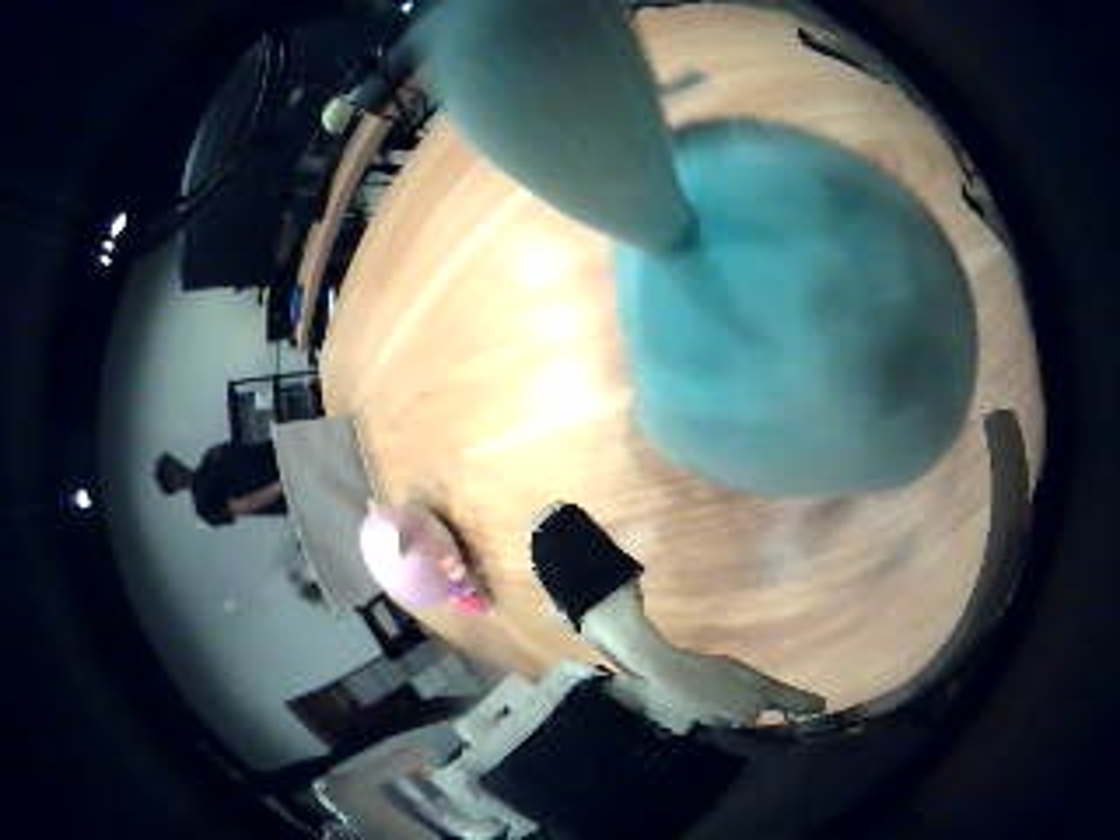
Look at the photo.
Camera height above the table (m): 0.14
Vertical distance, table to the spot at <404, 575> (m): 0.08
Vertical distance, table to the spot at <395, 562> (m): 0.08
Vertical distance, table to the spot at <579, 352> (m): 0.00
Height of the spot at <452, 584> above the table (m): 0.04
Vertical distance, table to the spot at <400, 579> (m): 0.08
